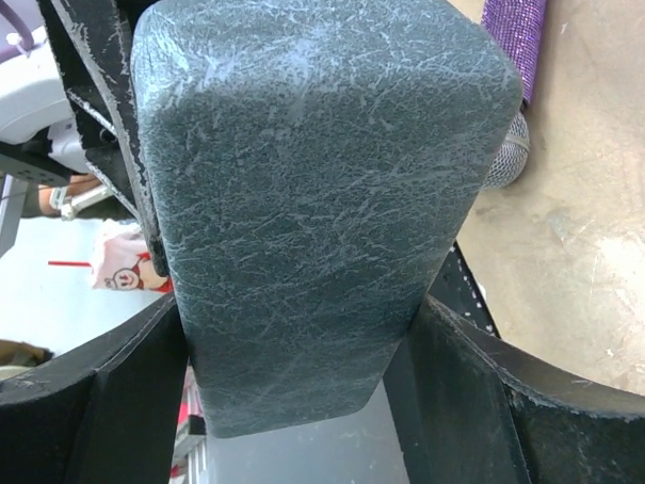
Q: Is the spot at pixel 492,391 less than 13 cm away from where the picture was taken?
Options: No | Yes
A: Yes
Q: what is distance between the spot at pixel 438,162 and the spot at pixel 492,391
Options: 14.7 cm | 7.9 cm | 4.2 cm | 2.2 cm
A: 4.2 cm
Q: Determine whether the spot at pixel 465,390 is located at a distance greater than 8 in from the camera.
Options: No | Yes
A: No
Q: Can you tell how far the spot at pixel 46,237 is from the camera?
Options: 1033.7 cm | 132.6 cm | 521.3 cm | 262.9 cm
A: 262.9 cm
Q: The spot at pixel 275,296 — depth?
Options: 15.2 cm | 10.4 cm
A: 10.4 cm
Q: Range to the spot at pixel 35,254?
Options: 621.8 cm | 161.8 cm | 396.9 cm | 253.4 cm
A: 253.4 cm
